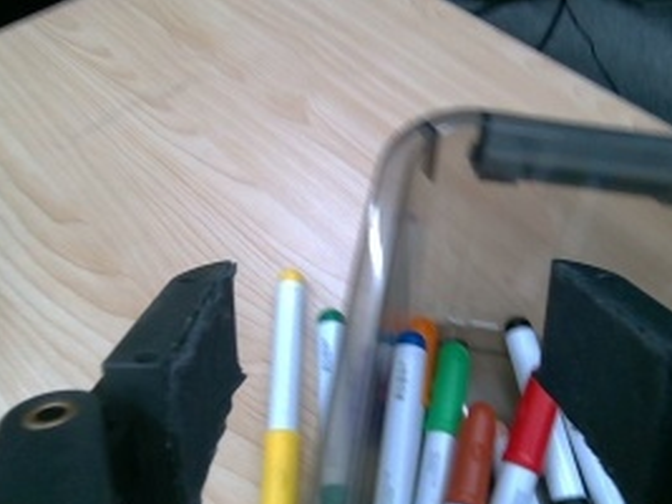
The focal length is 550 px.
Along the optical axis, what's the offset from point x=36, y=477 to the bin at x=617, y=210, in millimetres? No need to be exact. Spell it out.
one hundred sixty-seven millimetres
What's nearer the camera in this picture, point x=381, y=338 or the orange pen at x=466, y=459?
point x=381, y=338
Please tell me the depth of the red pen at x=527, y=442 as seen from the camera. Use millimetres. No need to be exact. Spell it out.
two hundred thirty-two millimetres
